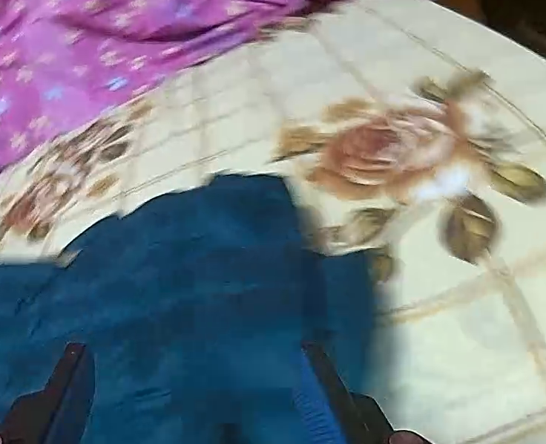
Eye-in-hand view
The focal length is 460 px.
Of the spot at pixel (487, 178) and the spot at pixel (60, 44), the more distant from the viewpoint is the spot at pixel (60, 44).
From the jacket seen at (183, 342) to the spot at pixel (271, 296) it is 5.0 cm.
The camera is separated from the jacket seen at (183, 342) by 21.9 cm.
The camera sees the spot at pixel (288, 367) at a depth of 19.4 cm.
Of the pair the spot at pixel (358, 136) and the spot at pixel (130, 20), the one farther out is the spot at pixel (130, 20).
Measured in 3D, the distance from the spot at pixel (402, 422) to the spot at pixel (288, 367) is 7.8 cm.
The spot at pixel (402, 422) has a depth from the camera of 21.9 cm.
